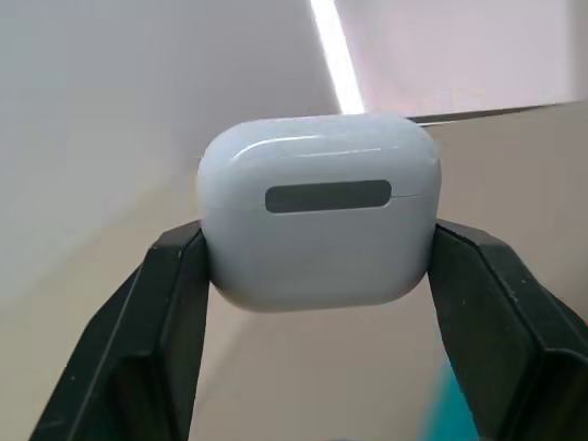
How far off is the white case at pixel 316,225 from whoever took this picture?
Answer: 8.5 cm
Can you tell me which is farther away, point 175,419 or point 296,265?
Answer: point 296,265
Guess how far point 238,243 is from the lens.
Answer: 8.6 cm
Camera-to-point 260,134 range?
Answer: 8.2 cm
How far off is point 240,304 from whoever took this picture?
Answer: 9.5 cm
